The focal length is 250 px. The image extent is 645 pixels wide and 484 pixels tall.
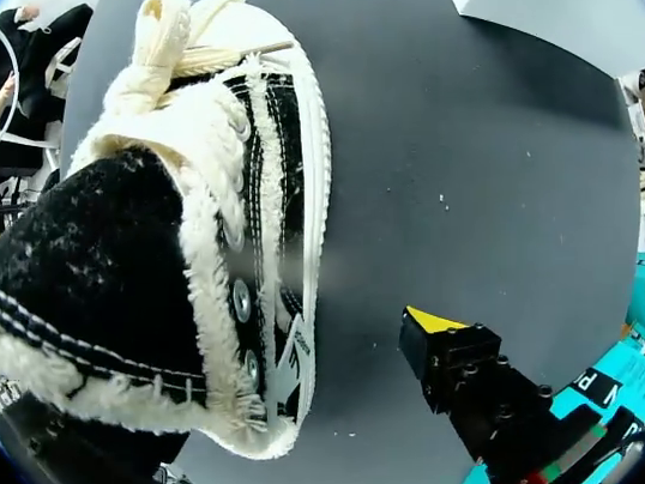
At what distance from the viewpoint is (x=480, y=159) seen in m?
0.126

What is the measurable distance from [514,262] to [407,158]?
0.104 metres

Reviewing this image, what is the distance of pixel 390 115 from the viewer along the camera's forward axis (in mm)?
124

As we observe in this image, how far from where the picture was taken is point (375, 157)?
0.128 metres

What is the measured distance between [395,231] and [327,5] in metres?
0.155

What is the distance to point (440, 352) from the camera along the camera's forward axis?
71 millimetres

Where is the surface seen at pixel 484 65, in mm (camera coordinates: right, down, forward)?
(111, -117, 113)

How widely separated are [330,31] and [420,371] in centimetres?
18.4

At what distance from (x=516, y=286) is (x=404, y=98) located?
0.146m

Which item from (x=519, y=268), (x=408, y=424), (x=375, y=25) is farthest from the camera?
(x=408, y=424)

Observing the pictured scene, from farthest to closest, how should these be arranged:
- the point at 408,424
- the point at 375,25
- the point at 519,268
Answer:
the point at 408,424 → the point at 519,268 → the point at 375,25

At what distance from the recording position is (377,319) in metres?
0.144

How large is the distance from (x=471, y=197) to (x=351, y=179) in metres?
0.073

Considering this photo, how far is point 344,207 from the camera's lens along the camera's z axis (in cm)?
13.4

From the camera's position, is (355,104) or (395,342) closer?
(355,104)

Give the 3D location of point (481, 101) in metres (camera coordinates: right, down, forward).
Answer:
(0.101, -0.087, 0.119)

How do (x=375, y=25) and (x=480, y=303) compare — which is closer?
(x=375, y=25)

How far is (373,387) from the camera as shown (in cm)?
15.3

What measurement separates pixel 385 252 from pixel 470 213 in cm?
5.7

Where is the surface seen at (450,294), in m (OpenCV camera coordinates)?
(0.078, 0.033, 0.140)

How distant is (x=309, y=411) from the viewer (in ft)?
0.522

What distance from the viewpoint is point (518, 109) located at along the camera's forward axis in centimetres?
11.7
